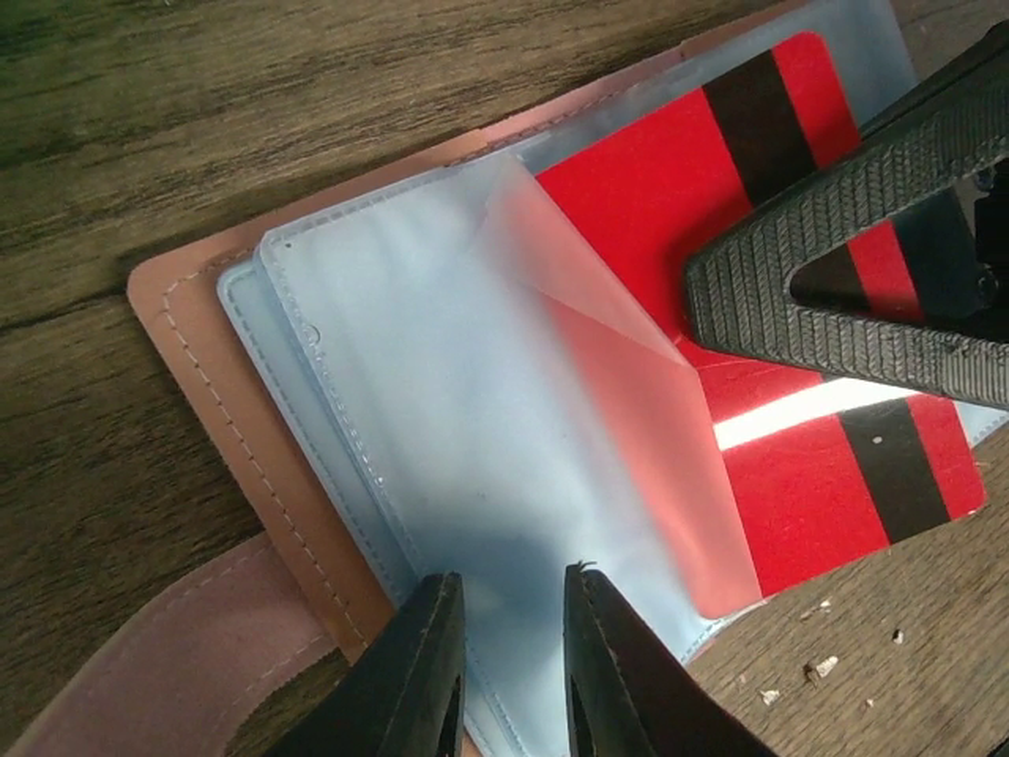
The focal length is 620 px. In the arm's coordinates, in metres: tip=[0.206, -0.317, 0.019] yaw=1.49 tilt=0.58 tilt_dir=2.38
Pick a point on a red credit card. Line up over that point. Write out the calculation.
Red credit card: pixel (831, 488)
Where the gripper would land: (500, 596)
Offset right in the image ≈ 0.054 m
Offset up in the image ≈ 0.016 m
Image right, in the arm's axes = (cos(yaw), sin(yaw)) = (cos(1.49), sin(1.49)) = (0.081, 0.997)
Image up, in the arm's axes = (-sin(yaw), cos(yaw)) = (-0.997, 0.081)
Move = offset right * image right + offset up * image up = 0.054 * (0.081, 0.997) + 0.016 * (-0.997, 0.081) = (-0.012, 0.055) m
New position = tip + move = (0.206, -0.317) + (-0.012, 0.055) = (0.194, -0.262) m
Distance to move = sqrt((-0.012)^2 + 0.055^2) = 0.056 m
Lined up already (within 0.02 m)? 0.056 >= 0.02, so no
